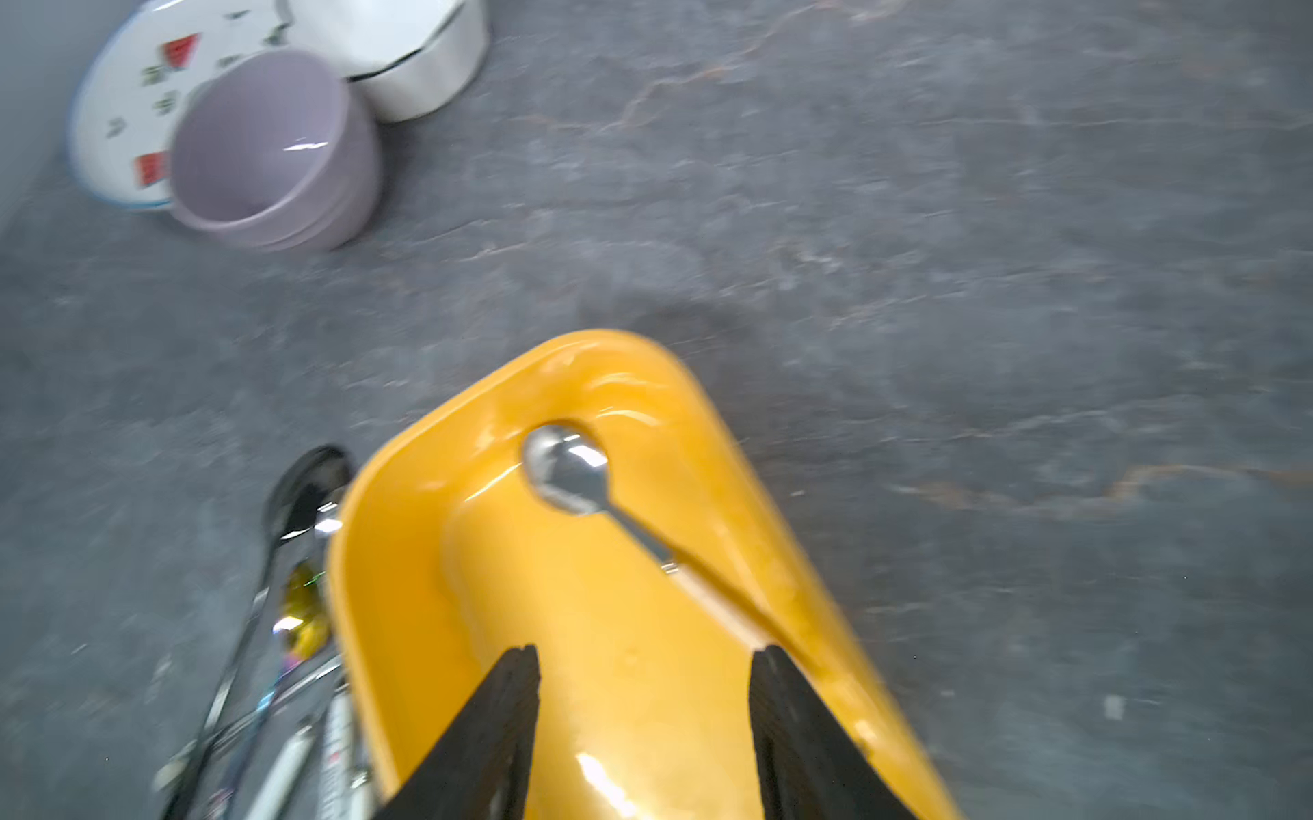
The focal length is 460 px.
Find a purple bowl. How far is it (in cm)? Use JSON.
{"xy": [275, 141], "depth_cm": 29.5}
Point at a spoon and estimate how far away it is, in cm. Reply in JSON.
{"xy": [567, 465], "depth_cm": 23.2}
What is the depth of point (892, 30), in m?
0.286
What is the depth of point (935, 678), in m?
0.197
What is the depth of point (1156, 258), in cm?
22.9
